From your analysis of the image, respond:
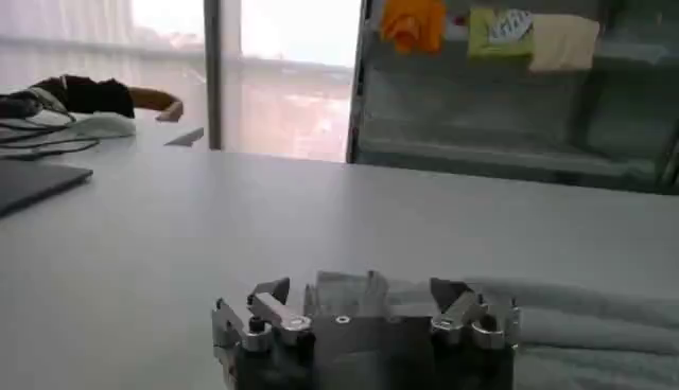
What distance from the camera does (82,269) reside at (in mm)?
276

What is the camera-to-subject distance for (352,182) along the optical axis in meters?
0.539

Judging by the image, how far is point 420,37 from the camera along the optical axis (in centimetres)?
105.1

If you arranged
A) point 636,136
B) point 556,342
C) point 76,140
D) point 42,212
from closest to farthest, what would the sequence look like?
point 556,342 < point 42,212 < point 76,140 < point 636,136

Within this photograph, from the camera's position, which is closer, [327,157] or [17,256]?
[17,256]

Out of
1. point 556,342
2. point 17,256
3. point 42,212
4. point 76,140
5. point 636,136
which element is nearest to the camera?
point 556,342

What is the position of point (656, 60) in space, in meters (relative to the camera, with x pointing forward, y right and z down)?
(1.092, 0.989, -0.434)

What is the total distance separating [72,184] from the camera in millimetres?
422

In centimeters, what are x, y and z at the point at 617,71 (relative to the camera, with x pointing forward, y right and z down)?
(140.5, 112.2, -51.8)

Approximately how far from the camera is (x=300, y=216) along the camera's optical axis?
1.337ft

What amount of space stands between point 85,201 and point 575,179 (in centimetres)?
171.3

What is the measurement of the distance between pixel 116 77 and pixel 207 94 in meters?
0.520

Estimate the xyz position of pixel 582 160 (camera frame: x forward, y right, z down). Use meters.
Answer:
(1.199, 0.837, -0.134)

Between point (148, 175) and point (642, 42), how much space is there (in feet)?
5.410

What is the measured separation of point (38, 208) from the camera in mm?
366

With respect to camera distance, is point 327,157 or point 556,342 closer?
point 556,342

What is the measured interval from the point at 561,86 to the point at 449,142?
647 mm

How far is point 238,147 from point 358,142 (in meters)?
0.932

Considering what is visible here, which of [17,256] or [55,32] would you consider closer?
[17,256]

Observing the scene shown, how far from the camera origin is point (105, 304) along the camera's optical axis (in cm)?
24.2

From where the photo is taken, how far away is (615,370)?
221 millimetres

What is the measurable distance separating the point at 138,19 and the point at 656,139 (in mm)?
2446

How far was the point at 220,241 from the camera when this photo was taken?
1.112ft
